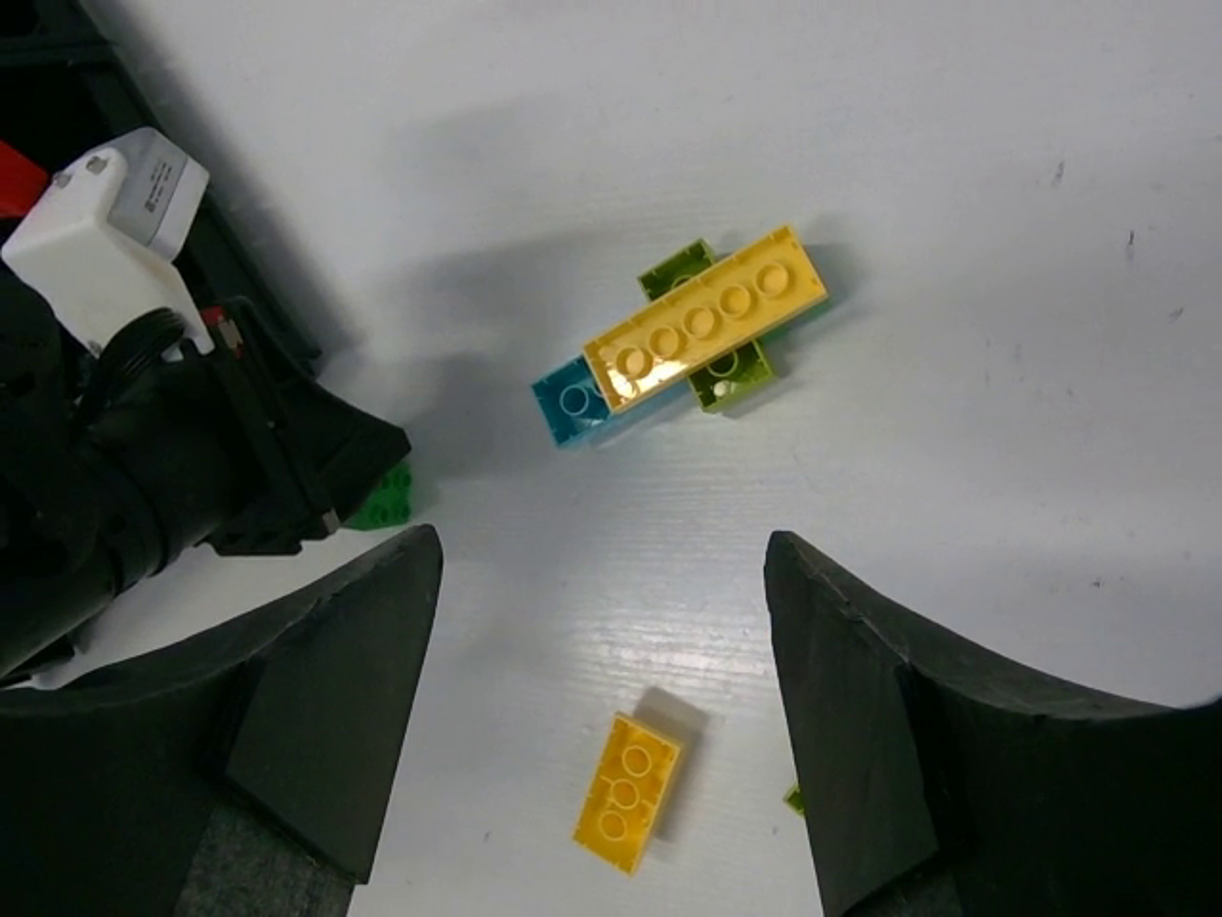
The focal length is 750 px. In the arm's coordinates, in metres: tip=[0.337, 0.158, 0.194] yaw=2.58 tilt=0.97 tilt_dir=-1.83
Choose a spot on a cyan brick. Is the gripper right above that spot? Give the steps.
Cyan brick: at (569, 405)
Going straight down, the gripper lands at: (792, 511)
Gap right in the image ~ -0.091 m
Gap up in the image ~ 0.045 m
Image right, in the arm's axes = (cos(yaw), sin(yaw)) = (cos(2.58), sin(2.58)) = (-0.846, 0.533)
Image up, in the arm's axes = (-sin(yaw), cos(yaw)) = (-0.533, -0.846)
Move = gap right * image right + gap up * image up = -0.091 * (-0.846, 0.533) + 0.045 * (-0.533, -0.846) = (0.053, -0.087) m
Target = tip + move = (0.337, 0.158) + (0.053, -0.087) = (0.390, 0.071) m
Distance to move = sqrt(0.053**2 + (-0.087)**2) = 0.102 m
Lined up (within 0.02 m)? 0.102 >= 0.02, so no
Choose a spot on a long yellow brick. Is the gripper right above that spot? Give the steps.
Long yellow brick: at (707, 325)
Going straight down, the gripper lands at: (792, 511)
Gap right in the image ~ -0.027 m
Gap up in the image ~ 0.074 m
Image right, in the arm's axes = (cos(yaw), sin(yaw)) = (cos(2.58), sin(2.58)) = (-0.846, 0.533)
Image up, in the arm's axes = (-sin(yaw), cos(yaw)) = (-0.533, -0.846)
Move = gap right * image right + gap up * image up = -0.027 * (-0.846, 0.533) + 0.074 * (-0.533, -0.846) = (-0.017, -0.077) m
Target = tip + move = (0.337, 0.158) + (-0.017, -0.077) = (0.320, 0.081) m
Distance to move = sqrt((-0.017)**2 + (-0.077)**2) = 0.079 m
Lined up (within 0.02 m)? 0.079 >= 0.02, so no
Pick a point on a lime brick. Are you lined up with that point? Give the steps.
Lime brick: at (732, 379)
Going straight down, the gripper lands at: (792, 511)
Gap right in the image ~ -0.020 m
Gap up in the image ~ 0.055 m
Image right, in the arm's axes = (cos(yaw), sin(yaw)) = (cos(2.58), sin(2.58)) = (-0.846, 0.533)
Image up, in the arm's axes = (-sin(yaw), cos(yaw)) = (-0.533, -0.846)
Move = gap right * image right + gap up * image up = -0.020 * (-0.846, 0.533) + 0.055 * (-0.533, -0.846) = (-0.012, -0.057) m
Target = tip + move = (0.337, 0.158) + (-0.012, -0.057) = (0.325, 0.101) m
Distance to move = sqrt((-0.012)**2 + (-0.057)**2) = 0.058 m
Lined up (within 0.02 m)? 0.058 >= 0.02, so no
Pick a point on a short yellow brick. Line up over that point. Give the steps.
Short yellow brick: at (627, 784)
Going straight down, the gripper lands at: (792, 511)
Gap right in the image ~ -0.068 m
Gap up in the image ~ -0.117 m
Image right, in the arm's axes = (cos(yaw), sin(yaw)) = (cos(2.58), sin(2.58)) = (-0.846, 0.533)
Image up, in the arm's axes = (-sin(yaw), cos(yaw)) = (-0.533, -0.846)
Move = gap right * image right + gap up * image up = -0.068 * (-0.846, 0.533) + (-0.117) * (-0.533, -0.846) = (0.120, 0.063) m
Target = tip + move = (0.337, 0.158) + (0.120, 0.063) = (0.457, 0.221) m
Distance to move = sqrt(0.120**2 + 0.063**2) = 0.136 m
Already lined up (within 0.02 m)? 0.136 >= 0.02, so no
